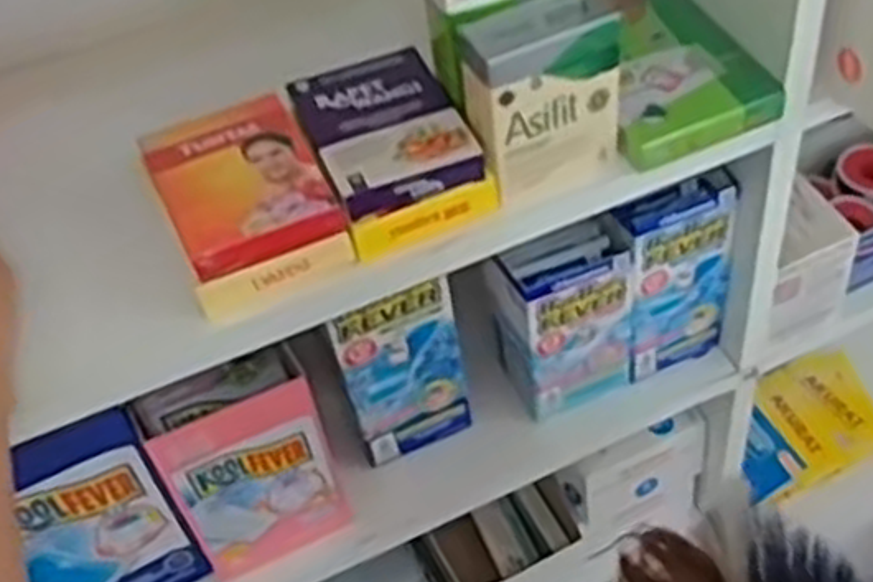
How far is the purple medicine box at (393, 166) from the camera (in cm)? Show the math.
Opposite edges: (354, 63), (432, 237)
True size ≈ 9.6 cm
Size in pixels = √((432 - 354)² + (237 - 63)²) = 191 px
Focal length ≈ 1100 px
Distance from the camera = focal length · true size / size in pixels = 1100 · 9.6 / 191 = 55.3 cm
